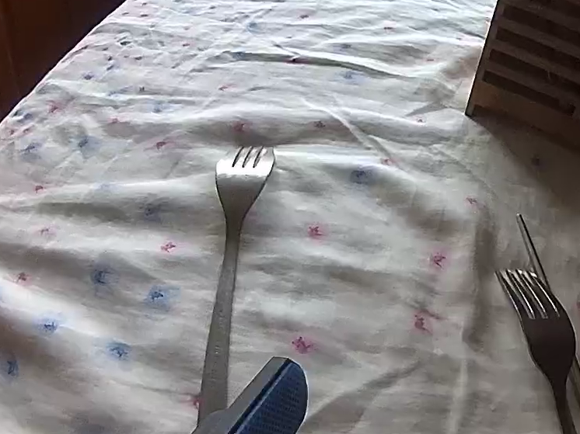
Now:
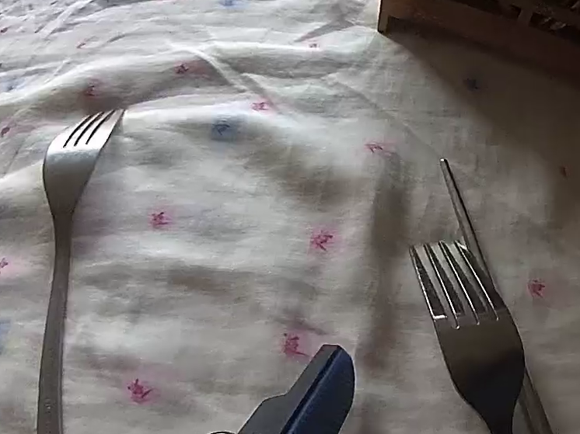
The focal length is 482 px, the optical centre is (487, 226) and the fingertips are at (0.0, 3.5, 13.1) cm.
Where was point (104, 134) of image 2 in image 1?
[267, 165]
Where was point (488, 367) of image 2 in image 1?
[554, 350]
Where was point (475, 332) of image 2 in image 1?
[547, 327]
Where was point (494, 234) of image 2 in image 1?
[553, 267]
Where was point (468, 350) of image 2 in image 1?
[542, 337]
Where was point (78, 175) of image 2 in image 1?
[249, 191]
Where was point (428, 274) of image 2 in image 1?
[512, 288]
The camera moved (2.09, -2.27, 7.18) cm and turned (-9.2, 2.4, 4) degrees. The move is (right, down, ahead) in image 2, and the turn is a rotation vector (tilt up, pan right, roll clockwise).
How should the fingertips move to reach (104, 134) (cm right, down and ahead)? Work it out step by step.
Same point in image 1: (267, 165)
Lens distortion: too large to triangulate
Depth by eye ≈ 13.5 cm
Right of the camera ≈ -14.3 cm
Down from the camera ≈ -3.4 cm
Offset = (right, down, depth) - fingertips = (-14.3, -3.4, 13.5) - (0.0, 3.5, 13.1) = (-14.3, -6.9, 0.4) cm
Between the fingers? no
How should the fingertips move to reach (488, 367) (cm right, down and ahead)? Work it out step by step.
Same point in image 1: (554, 350)
Lens distortion: small
Corrected for the turn = (554, 350) rotated by (9.2, -2.4, -4) degrees = (538, 266)
Shift in y = 266 - 367 = -101 px
Pixels from centre = 266 - 226 = 40 px
Depth = (focal length * move down - pixels from centre * move ahead) / shift = (482 * (-2.27) - 40 * 7.18) / (-101) = (-1094.14 - 287.2) / (-101) = -1381.34 / (-101) = 13.7 cm
Right of the camera ≈ 0.0 cm
Down from the camera ≈ 4.2 cm
Offset = (right, down, depth) - fingertips = (0.0, 4.2, 13.7) - (0.0, 3.5, 13.1) = (0.0, 0.7, 0.6) cm
Between the fingers? yes
